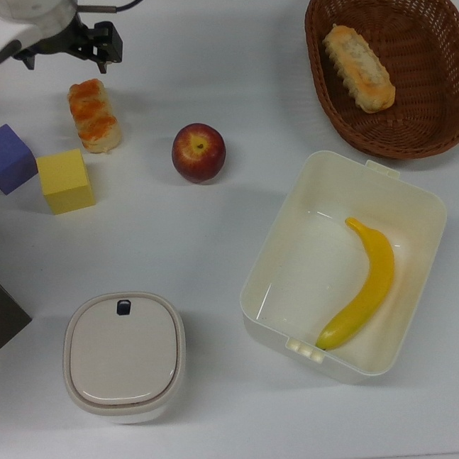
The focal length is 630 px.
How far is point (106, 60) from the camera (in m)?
0.796
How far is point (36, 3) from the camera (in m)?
0.592
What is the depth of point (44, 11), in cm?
60.7
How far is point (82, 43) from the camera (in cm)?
73.8
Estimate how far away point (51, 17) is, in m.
0.622
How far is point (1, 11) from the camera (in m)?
0.600
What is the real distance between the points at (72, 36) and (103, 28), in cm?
4.8
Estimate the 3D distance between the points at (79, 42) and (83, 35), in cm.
1.2
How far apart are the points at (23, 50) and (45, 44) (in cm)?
9.3
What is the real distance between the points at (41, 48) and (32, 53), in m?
0.073
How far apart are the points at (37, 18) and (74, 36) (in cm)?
9.4
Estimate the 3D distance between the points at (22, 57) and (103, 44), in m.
0.121
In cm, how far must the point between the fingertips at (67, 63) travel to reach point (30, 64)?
4.8
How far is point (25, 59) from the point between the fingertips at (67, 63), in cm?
5.6
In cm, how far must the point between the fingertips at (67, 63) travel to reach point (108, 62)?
6.3
